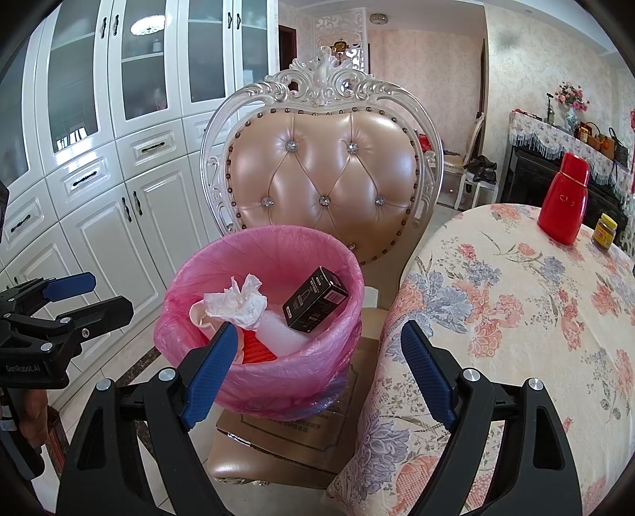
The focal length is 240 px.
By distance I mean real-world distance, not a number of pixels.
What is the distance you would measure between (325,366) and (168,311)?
17.9cm

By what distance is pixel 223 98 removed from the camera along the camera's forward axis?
109.8 cm

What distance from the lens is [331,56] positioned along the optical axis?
40.3cm

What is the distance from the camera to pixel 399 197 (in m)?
0.51

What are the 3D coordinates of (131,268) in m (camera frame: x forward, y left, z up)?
(0.978, 0.956, -0.033)

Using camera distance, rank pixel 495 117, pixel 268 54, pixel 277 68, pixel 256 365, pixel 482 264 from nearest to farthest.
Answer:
1. pixel 256 365
2. pixel 482 264
3. pixel 268 54
4. pixel 277 68
5. pixel 495 117

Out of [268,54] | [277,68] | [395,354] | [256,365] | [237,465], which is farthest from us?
[277,68]

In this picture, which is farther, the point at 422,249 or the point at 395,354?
the point at 422,249

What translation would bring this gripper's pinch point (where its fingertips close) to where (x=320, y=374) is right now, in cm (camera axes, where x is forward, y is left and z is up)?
(7.6, -0.1, -6.5)

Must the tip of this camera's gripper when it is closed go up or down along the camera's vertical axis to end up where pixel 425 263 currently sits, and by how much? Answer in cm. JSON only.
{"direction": "up", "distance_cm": 3.4}

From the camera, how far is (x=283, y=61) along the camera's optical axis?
2275 millimetres

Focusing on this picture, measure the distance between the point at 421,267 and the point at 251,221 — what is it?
14.70 inches

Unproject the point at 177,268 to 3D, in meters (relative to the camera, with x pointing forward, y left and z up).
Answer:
(1.247, 0.813, -0.033)

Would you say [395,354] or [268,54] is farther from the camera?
[268,54]

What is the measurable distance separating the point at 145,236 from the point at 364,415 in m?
1.25

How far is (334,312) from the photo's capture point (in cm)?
31.9

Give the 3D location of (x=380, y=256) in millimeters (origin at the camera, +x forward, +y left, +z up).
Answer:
(598, -152, 14)

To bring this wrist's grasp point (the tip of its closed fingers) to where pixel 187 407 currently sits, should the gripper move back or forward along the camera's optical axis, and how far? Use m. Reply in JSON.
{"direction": "back", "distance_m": 0.071}

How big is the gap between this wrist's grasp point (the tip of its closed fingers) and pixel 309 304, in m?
0.17

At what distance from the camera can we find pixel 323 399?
0.770 feet

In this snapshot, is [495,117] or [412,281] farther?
[495,117]

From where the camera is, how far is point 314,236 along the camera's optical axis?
33.8 centimetres

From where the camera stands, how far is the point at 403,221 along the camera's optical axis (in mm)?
543

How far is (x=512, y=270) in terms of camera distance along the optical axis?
32.6cm

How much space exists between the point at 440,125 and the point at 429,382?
4098 mm

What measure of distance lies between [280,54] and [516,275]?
3.33 metres

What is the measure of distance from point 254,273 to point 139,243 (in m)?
1.00
